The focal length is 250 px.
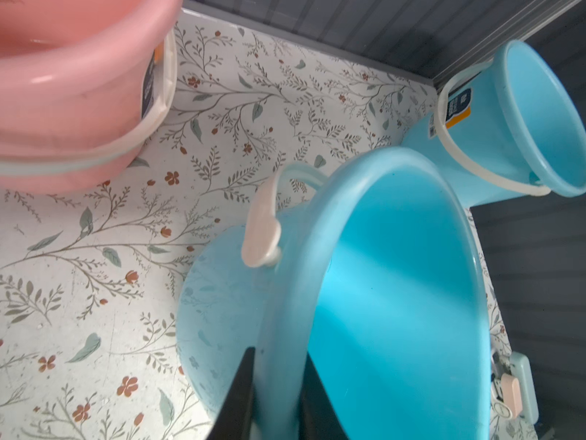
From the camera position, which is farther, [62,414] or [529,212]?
[529,212]

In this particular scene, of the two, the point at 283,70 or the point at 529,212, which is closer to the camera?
the point at 283,70

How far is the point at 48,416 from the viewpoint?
187mm

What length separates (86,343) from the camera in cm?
20.8

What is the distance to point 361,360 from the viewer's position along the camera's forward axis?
0.652ft

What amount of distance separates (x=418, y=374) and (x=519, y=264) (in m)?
0.526

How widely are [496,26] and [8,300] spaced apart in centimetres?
84.7

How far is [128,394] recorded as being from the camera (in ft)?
0.706

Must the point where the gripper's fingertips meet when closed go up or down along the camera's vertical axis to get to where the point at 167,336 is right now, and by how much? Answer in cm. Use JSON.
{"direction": "down", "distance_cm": 6.0}

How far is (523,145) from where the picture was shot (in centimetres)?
30.6

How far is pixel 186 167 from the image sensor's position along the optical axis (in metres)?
0.288

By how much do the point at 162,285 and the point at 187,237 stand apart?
0.054m

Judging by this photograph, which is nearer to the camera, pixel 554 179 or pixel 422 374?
pixel 422 374

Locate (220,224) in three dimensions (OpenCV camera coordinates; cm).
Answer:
(-8.9, 0.5, 29.2)

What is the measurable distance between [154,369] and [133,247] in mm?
113

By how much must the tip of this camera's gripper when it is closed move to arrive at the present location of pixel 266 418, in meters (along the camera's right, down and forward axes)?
(0.001, -0.003, -0.033)

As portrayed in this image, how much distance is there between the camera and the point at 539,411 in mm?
532

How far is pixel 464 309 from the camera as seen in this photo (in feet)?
0.576

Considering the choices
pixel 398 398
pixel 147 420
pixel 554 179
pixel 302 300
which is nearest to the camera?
pixel 302 300

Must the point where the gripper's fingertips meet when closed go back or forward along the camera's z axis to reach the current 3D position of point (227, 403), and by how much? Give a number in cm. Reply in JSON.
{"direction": "back", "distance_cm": 3.3}

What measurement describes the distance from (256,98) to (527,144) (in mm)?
337

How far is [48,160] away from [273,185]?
0.121 metres

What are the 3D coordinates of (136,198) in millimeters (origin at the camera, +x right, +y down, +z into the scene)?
(-170, -22, 255)

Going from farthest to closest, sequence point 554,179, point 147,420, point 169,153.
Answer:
point 554,179, point 169,153, point 147,420

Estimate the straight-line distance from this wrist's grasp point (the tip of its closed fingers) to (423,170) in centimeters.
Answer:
10.4

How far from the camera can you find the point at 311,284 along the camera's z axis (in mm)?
73

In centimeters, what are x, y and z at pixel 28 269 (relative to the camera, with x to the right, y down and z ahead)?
(-23.5, 4.1, 20.0)
